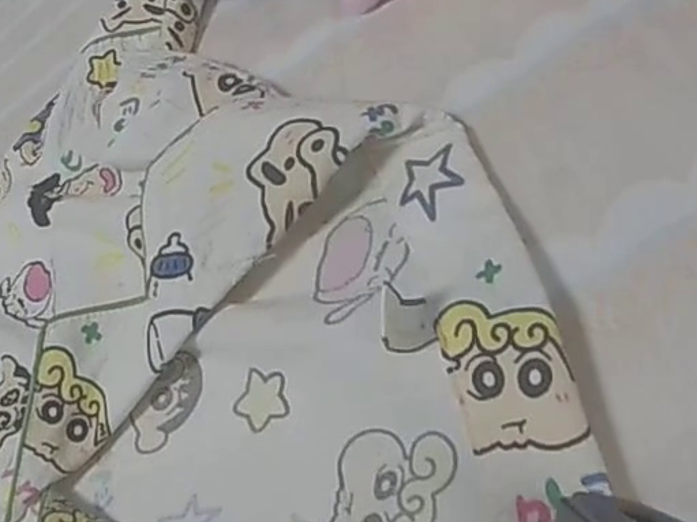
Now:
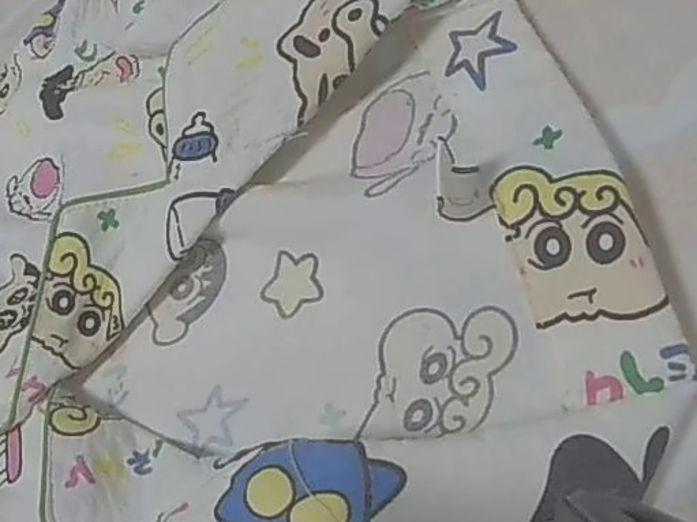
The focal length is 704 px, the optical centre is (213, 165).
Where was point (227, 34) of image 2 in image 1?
[200, 157]
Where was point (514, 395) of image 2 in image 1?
[454, 516]
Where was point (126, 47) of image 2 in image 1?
[108, 160]
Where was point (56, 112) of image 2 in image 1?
[44, 219]
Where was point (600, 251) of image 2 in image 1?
[530, 385]
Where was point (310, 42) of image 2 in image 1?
[276, 170]
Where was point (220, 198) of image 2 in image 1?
[195, 315]
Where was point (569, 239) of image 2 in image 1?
[503, 373]
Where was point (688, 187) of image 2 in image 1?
[616, 319]
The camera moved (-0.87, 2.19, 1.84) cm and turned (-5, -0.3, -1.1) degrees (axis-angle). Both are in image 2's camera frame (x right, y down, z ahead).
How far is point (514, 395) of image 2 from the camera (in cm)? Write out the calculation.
In image 1: (454, 516)
Lens distortion: too large to triangulate
Depth ≈ 14.9 cm
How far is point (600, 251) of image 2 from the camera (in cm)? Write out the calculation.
In image 1: (530, 385)
Lens distortion: too large to triangulate
Depth ≈ 14.4 cm
